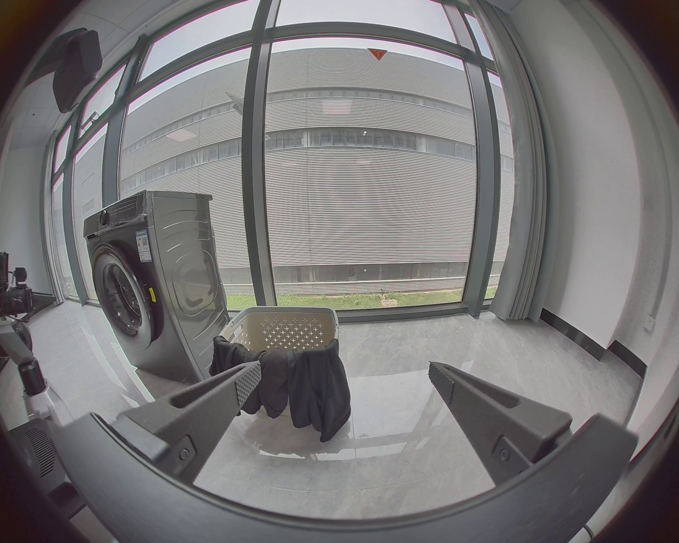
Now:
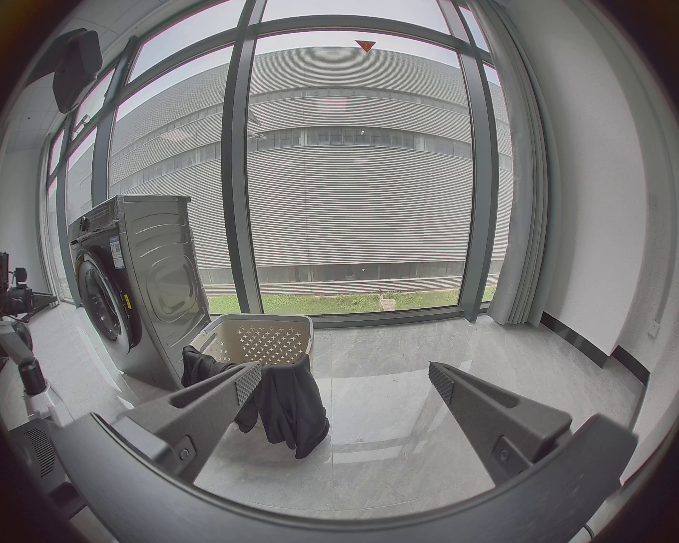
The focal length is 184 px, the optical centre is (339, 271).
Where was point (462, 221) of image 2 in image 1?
[466, 222]
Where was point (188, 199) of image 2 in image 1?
[209, 197]
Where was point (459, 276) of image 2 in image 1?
[460, 277]
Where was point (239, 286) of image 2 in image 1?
[256, 283]
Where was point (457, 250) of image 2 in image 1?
[458, 251]
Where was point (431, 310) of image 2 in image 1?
[437, 306]
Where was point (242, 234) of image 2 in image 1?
[260, 232]
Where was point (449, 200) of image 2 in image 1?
[450, 201]
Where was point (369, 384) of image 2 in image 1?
[382, 372]
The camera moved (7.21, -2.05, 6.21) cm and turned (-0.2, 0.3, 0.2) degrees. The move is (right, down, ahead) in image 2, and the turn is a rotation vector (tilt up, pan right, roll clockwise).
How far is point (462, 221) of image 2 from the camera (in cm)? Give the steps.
Match in image 1: (466, 222)
Lens distortion: too large to triangulate
Estimated depth ≈ 105.3 cm
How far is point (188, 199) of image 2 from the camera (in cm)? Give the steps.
Match in image 1: (209, 197)
Lens distortion: too large to triangulate
Estimated depth ≈ 67.8 cm
